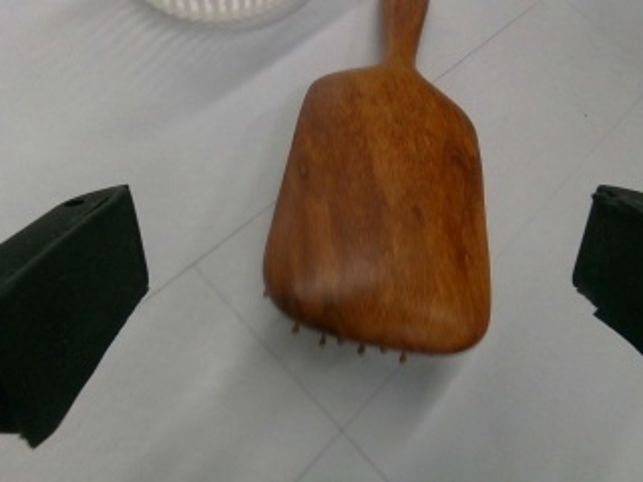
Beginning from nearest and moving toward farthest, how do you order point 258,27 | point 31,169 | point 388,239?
point 388,239, point 31,169, point 258,27

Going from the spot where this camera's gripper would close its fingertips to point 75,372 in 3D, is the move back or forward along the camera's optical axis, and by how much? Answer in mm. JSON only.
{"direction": "back", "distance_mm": 37}

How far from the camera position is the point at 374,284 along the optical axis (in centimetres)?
14.2

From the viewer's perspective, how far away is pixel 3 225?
185mm

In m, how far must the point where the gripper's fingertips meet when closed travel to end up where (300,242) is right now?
0.043

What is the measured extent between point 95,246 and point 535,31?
0.991ft

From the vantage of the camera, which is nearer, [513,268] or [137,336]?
[137,336]

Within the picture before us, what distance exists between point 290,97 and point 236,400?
0.152 m

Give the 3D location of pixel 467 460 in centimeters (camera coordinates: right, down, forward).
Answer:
(5.9, 9.0, 17.5)

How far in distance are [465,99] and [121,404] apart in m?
0.228

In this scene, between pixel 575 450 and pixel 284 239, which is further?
pixel 575 450

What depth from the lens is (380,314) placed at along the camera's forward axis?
0.139m

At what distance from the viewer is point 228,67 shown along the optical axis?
0.233 meters

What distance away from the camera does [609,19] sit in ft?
0.960

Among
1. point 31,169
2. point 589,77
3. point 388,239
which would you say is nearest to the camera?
point 388,239

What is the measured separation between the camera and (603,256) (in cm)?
8.2

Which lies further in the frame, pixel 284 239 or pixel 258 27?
pixel 258 27

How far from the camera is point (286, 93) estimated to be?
232 mm

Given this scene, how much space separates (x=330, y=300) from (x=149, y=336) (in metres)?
0.084

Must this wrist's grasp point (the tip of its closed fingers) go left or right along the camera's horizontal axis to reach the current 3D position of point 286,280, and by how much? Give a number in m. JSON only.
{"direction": "left", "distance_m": 0.019}

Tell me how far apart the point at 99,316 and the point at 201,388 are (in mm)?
107

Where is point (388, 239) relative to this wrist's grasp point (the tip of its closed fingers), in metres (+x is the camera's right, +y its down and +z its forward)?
(0.016, 0.004, 0.041)

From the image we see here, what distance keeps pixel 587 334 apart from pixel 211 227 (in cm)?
18.3

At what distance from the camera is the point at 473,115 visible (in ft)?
0.798

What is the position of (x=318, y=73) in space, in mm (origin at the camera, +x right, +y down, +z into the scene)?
(-2, -92, 240)

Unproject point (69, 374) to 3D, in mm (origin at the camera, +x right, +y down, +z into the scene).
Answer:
(-39, 21, 69)

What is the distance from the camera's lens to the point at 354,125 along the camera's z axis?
176 millimetres
